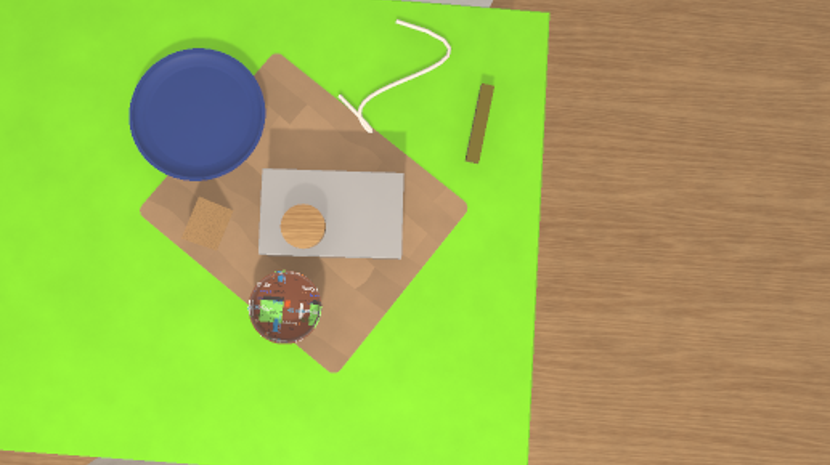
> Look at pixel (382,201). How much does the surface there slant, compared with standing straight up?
90°.
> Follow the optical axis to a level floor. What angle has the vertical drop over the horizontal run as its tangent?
84°.
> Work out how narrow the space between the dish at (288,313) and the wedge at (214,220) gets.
2.8 in.
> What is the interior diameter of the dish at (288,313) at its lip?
3.3 in.
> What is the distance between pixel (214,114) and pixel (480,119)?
13.1 in.
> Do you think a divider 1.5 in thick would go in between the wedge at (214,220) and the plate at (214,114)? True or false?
False.
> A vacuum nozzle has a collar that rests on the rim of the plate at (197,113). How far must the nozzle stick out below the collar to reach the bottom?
0.4 in.
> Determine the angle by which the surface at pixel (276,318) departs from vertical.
90°.
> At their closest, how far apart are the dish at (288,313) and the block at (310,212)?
0.7 in.
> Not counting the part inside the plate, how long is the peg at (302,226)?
0.8 in.
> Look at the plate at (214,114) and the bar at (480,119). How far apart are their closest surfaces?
10.0 in.
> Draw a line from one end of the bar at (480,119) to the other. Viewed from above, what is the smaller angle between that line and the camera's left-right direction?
78°.
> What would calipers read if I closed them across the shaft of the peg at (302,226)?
2.0 in.
